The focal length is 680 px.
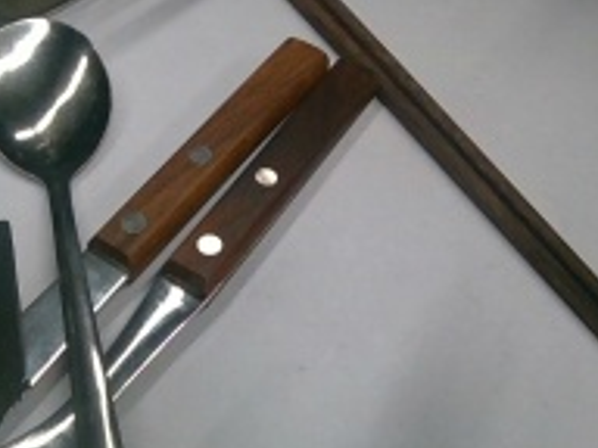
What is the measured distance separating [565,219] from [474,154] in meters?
0.032

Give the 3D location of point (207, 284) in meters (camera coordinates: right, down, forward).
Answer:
(-0.021, 0.014, 0.153)

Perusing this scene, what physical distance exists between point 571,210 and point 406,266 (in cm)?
5.8

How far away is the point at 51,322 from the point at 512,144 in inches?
5.76

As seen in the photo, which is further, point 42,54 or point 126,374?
point 42,54

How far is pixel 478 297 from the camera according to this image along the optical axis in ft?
0.565

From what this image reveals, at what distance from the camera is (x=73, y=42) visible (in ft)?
0.616

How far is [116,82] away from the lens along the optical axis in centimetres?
20.3

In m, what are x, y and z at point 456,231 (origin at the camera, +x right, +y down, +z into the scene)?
(0.043, 0.002, 0.185)

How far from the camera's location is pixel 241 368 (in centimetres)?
14.9

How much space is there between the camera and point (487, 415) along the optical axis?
0.497 ft

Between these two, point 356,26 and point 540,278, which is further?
point 356,26

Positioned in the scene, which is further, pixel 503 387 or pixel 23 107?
pixel 23 107

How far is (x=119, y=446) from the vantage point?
0.130 m

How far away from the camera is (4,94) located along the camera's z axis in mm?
178

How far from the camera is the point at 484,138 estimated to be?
21.2 cm

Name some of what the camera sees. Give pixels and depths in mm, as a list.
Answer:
- spoon [63,213]: 162 mm

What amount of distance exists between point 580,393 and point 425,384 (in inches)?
1.48
